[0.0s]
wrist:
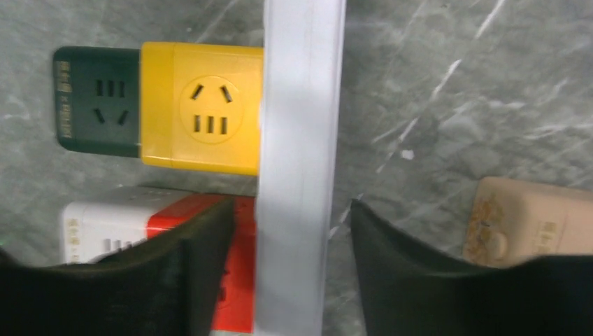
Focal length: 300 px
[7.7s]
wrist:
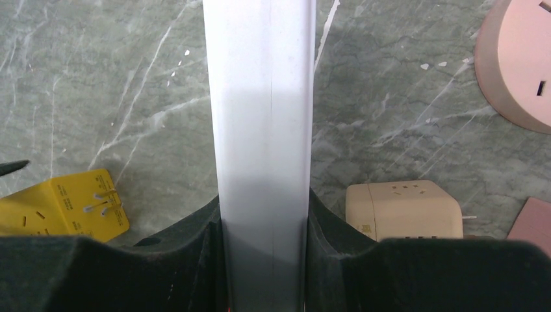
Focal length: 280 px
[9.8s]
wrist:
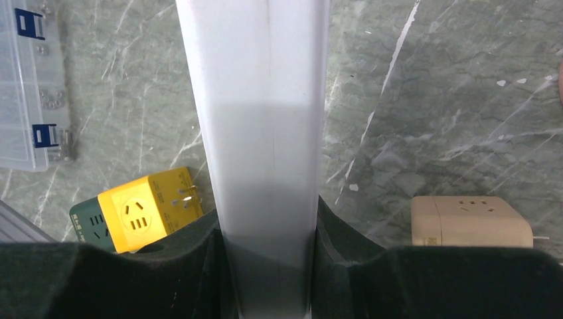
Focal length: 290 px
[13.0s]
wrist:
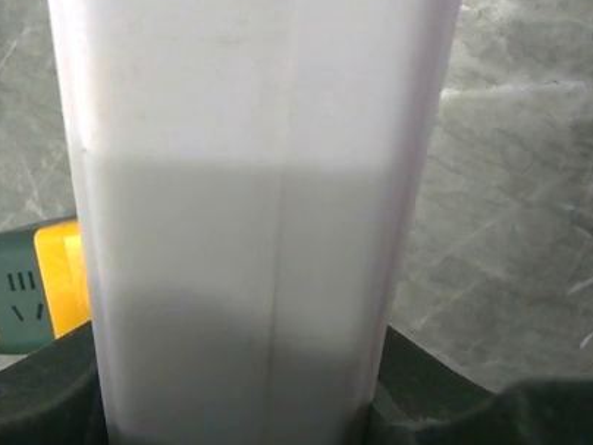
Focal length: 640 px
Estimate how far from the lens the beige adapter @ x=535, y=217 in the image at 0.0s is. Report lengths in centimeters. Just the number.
12.8

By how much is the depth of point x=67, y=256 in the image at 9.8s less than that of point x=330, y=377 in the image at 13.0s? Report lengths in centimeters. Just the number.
3.8

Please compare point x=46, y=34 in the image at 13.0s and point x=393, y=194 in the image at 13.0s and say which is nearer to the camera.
point x=393, y=194 in the image at 13.0s

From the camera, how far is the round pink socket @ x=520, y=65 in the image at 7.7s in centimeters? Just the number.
14.7

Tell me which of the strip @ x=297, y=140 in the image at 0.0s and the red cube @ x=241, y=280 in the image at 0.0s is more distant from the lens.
red cube

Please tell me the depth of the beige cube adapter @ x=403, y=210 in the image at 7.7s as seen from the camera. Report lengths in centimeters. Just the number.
14.5

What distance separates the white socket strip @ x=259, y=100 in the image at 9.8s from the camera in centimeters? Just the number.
6.9

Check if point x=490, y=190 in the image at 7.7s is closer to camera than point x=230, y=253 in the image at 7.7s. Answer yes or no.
No

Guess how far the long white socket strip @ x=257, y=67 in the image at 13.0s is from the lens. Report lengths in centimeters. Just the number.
5.3

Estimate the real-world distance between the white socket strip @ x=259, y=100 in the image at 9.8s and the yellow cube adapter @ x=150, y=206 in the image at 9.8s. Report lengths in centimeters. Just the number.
21.0

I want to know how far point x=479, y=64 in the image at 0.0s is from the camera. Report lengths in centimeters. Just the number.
17.4

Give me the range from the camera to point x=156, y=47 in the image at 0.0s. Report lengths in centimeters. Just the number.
13.7

